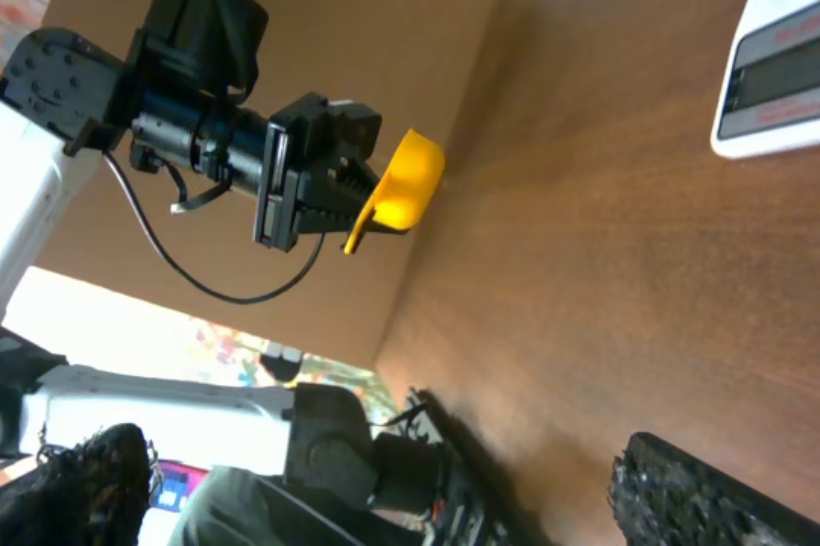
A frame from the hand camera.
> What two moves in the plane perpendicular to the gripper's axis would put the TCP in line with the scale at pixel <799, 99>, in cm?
To center the scale at pixel <799, 99> on the tool axis, the gripper moves 18.4 cm to the right and 5.1 cm up.
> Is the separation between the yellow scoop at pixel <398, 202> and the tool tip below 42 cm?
Yep
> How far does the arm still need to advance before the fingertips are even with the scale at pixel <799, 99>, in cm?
Roughly 16.2 cm ahead of the tips.
